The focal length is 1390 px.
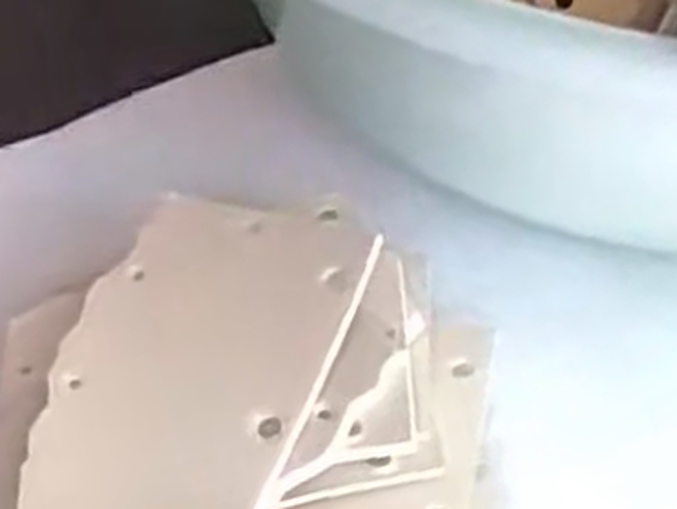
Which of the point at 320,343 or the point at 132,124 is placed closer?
the point at 320,343

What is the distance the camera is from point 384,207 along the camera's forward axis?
0.327 meters

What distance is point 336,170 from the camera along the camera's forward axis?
0.336m

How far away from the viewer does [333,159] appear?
1.111 ft

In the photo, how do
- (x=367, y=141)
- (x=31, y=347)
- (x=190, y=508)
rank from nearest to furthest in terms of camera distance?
(x=190, y=508), (x=31, y=347), (x=367, y=141)

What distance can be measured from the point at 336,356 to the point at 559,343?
0.177ft

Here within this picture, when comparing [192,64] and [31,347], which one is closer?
[31,347]

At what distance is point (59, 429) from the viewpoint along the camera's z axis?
0.274 metres

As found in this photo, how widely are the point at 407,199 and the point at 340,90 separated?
40mm

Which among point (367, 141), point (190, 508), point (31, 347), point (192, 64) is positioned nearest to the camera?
point (190, 508)

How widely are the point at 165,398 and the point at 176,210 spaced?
0.050m

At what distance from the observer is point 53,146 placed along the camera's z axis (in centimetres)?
35.2

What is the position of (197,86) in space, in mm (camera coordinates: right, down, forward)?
(-37, -44, 369)

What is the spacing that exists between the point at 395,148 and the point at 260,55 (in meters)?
0.062

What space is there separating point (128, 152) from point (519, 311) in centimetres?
10.7

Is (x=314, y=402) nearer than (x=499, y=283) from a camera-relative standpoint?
Yes

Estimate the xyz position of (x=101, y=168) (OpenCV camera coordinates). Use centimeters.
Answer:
(-5.8, -2.1, 34.3)

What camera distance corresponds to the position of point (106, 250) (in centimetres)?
31.2

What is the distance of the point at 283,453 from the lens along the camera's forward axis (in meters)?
0.265

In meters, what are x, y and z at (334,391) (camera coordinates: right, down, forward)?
(-0.001, 0.027, 0.276)

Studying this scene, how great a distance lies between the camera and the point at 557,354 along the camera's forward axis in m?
0.301

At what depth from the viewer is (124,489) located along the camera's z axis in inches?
10.36
